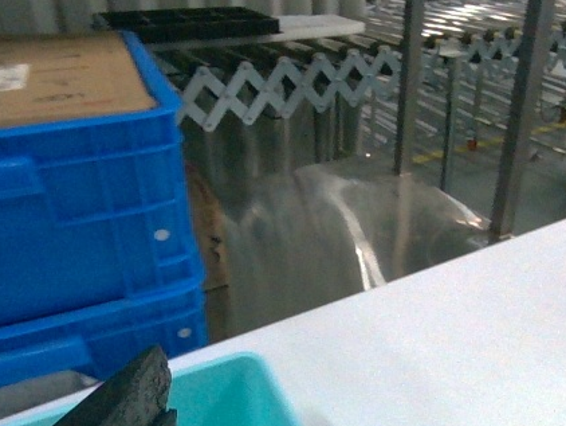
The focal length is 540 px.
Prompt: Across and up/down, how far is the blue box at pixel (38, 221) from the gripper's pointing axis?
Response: Left by 9.5 inches / down by 4.9 inches.

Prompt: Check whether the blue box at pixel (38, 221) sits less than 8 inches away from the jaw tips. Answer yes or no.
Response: No.

